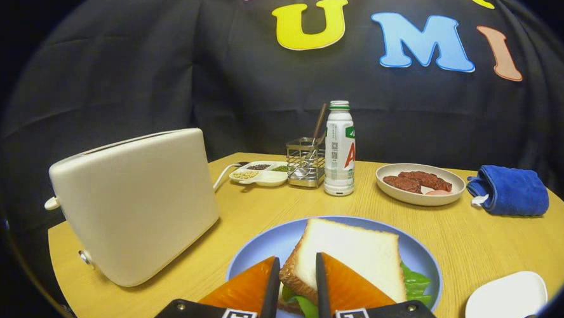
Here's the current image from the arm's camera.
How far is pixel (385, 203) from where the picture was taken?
Close to 0.346 meters.

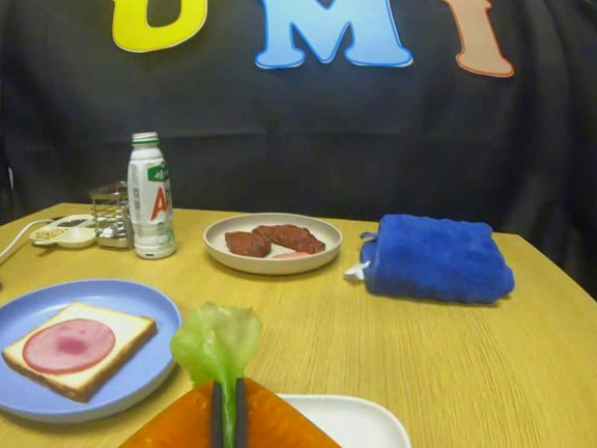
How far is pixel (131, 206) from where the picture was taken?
Close to 0.455 meters.

